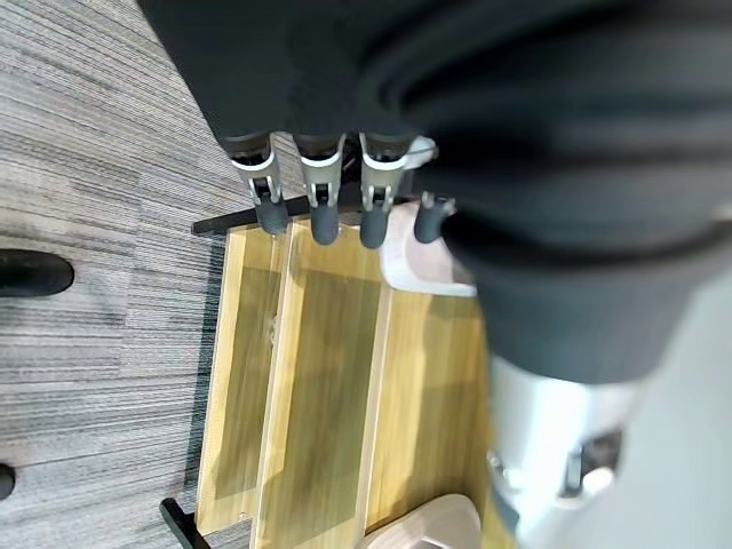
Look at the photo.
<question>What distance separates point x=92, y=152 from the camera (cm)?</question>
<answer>53.4 cm</answer>
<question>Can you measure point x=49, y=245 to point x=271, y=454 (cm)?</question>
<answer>43.6 cm</answer>
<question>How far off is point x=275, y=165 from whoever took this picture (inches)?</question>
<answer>5.3 in</answer>
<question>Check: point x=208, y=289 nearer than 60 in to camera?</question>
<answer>Yes</answer>
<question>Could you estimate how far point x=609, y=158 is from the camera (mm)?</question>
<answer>48 mm</answer>
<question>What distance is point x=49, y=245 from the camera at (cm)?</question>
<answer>50.9 cm</answer>
